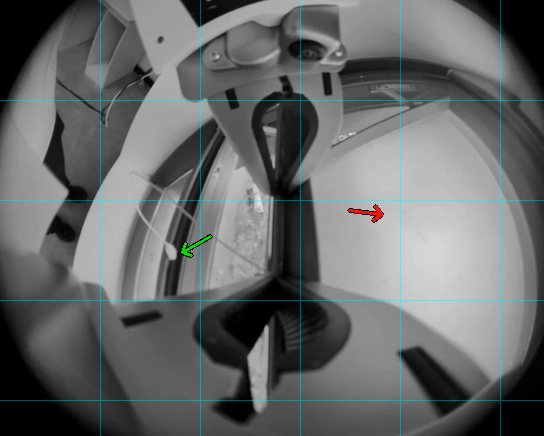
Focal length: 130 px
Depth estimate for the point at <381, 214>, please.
Close to 27.4 centimeters.
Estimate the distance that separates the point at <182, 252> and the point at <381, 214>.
Estimated: 45.5 centimeters.
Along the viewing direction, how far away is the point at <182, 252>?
The point at <182, 252> sits about 20.1 centimeters away.
